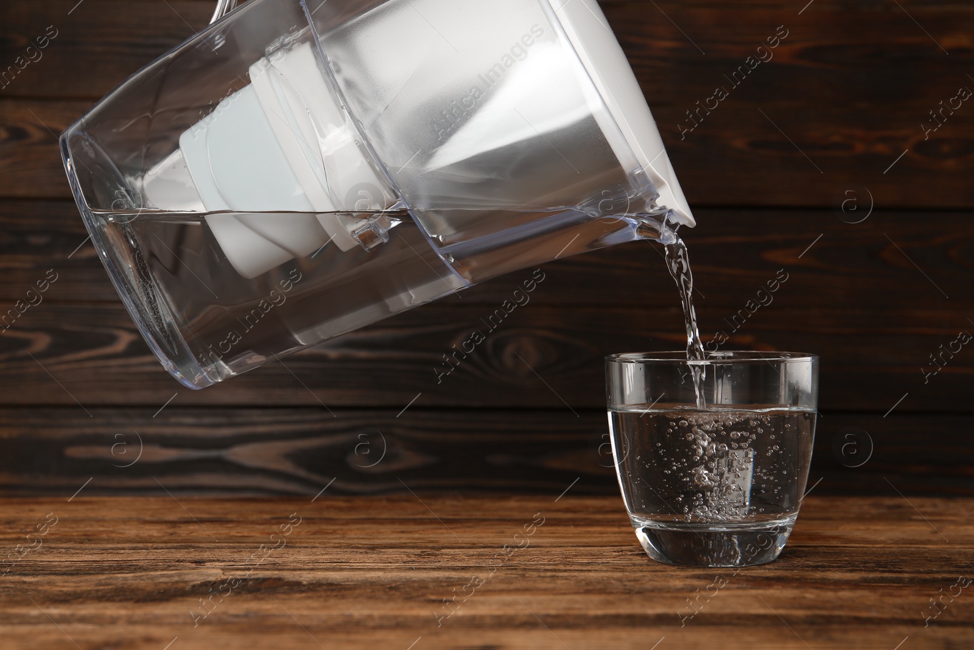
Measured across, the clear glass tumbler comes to 0.083 m.
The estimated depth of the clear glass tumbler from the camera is 0.456 m.
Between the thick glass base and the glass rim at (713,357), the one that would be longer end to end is the glass rim.
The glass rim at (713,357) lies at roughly 0.504 m from the camera.
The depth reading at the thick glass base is 0.467 m.
